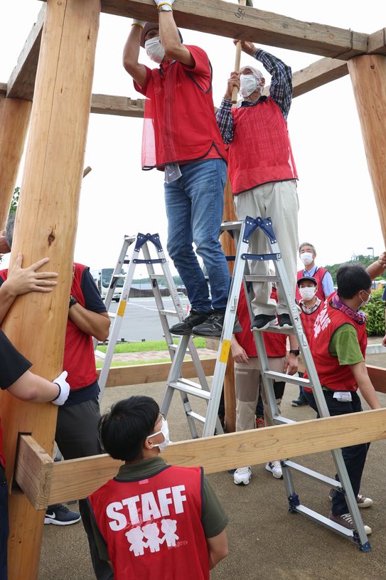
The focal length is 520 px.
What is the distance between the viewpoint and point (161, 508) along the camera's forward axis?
1974 millimetres

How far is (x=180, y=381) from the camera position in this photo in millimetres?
3630

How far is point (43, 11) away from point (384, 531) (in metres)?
3.96

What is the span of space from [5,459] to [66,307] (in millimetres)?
695

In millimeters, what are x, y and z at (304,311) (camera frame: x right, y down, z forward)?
(1294, 239, 6011)

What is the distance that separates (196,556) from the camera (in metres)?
2.03

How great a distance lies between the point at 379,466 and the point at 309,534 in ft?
4.82

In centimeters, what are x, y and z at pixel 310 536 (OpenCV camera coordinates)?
(80, 167, 366)

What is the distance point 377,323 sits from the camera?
12.6 metres

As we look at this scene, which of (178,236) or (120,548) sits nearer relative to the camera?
(120,548)

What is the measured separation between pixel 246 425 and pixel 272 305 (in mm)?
1322

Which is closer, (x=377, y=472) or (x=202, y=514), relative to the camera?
(x=202, y=514)

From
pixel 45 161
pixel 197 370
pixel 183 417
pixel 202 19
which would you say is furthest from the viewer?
pixel 183 417

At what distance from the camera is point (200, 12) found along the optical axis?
2.78m

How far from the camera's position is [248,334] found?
4576mm

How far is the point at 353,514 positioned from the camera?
11.2 feet

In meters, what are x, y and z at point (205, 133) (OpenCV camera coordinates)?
(0.08, -1.00, 3.22)

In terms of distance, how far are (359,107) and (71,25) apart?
1.98 meters

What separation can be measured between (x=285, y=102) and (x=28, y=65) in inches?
72.7

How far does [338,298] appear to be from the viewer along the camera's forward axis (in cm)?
366

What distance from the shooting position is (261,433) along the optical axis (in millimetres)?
2610

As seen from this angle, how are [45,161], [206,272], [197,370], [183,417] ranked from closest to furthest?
[45,161]
[206,272]
[197,370]
[183,417]

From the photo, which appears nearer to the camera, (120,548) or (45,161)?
(120,548)
